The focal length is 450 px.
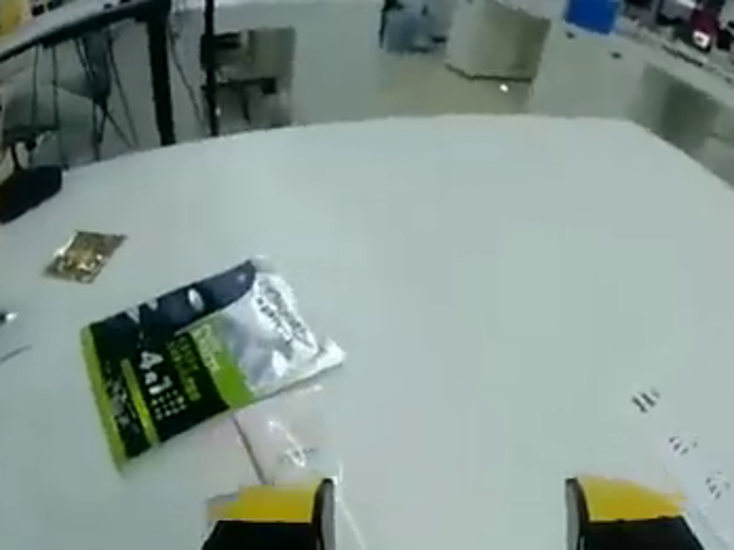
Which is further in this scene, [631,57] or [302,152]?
[631,57]

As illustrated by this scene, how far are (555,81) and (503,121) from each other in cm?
225.8

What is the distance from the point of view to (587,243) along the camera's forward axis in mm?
407

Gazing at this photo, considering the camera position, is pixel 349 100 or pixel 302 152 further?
pixel 349 100

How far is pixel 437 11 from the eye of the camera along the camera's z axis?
3.707 metres

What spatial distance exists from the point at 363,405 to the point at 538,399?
0.373ft

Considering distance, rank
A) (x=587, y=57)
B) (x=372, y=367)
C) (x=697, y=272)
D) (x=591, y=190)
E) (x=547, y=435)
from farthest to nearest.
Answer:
1. (x=587, y=57)
2. (x=591, y=190)
3. (x=697, y=272)
4. (x=372, y=367)
5. (x=547, y=435)

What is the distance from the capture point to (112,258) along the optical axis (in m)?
0.345

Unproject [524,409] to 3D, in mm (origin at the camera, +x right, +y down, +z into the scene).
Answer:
(97, 86, 260)

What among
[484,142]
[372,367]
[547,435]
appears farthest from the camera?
[484,142]

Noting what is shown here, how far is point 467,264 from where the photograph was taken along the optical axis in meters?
0.367

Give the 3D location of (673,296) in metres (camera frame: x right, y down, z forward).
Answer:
(0.291, 0.019, 0.354)

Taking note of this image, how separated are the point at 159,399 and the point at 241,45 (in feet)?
7.710

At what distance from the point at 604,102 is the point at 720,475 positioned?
2515 mm

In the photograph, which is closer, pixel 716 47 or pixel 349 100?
pixel 349 100

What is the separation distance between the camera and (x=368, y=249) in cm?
37.3

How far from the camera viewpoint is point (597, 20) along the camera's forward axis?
2.245m

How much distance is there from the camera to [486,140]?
1.903 feet

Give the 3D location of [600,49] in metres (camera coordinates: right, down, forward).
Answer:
(1.272, -1.329, 2.069)

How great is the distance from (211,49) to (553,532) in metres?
1.718

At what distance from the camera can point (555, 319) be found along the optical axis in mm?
324

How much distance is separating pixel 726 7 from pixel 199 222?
575.5 centimetres

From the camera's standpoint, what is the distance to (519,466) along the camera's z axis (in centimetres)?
22.9
